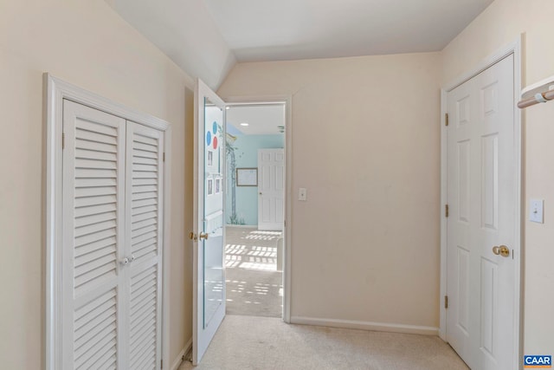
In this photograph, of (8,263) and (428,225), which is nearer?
(8,263)

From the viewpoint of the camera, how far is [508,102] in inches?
60.9

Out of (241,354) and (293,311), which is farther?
(293,311)

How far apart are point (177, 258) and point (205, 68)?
1.48 meters

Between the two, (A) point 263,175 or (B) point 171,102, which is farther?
(A) point 263,175

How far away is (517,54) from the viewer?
1.46 metres

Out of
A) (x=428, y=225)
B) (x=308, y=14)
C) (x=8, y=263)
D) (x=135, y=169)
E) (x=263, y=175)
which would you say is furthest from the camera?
(x=263, y=175)

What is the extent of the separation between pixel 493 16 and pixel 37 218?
8.38 feet

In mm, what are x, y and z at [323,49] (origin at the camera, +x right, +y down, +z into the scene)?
(392, -1142, 2285)

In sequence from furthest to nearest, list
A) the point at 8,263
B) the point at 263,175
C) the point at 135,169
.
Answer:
the point at 263,175
the point at 135,169
the point at 8,263

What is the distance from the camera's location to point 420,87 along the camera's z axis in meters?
2.33

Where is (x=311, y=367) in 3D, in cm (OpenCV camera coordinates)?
(24, 131, 193)

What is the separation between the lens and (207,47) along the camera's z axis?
198 centimetres

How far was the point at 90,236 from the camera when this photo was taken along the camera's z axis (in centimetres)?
117

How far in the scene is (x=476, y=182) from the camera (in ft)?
6.06

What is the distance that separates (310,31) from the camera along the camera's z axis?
6.64 feet

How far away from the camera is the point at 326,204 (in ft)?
8.07

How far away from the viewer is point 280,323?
250 centimetres

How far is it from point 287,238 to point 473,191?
1477mm

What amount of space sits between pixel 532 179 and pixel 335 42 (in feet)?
5.26

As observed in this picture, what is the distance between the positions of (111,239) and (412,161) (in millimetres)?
2286

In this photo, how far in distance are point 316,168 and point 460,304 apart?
5.02 ft

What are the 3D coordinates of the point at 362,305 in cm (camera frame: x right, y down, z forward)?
(77, 109, 244)
